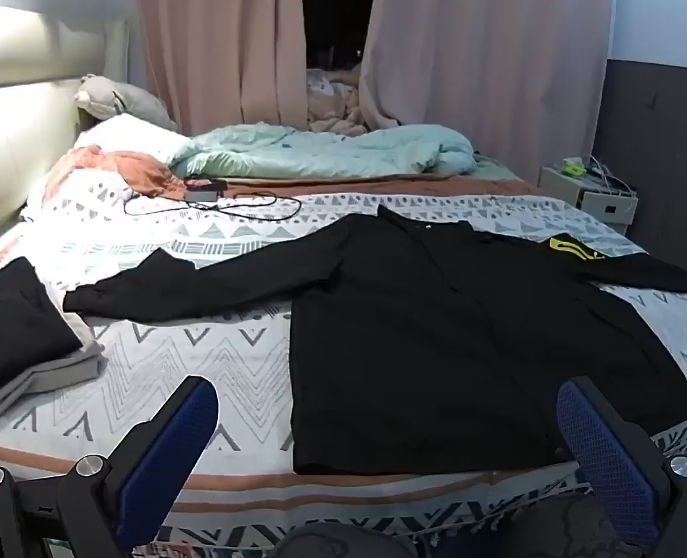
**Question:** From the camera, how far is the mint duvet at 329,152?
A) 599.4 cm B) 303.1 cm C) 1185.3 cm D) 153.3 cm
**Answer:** D)

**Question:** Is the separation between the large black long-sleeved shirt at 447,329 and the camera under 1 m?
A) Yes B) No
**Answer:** A)

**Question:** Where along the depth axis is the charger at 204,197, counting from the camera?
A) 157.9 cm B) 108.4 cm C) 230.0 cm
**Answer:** B)

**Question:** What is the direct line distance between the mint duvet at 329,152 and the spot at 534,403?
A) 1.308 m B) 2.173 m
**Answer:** A)

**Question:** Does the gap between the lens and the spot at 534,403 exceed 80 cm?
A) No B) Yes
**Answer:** A)

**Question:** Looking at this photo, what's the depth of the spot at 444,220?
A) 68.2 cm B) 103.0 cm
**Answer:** B)

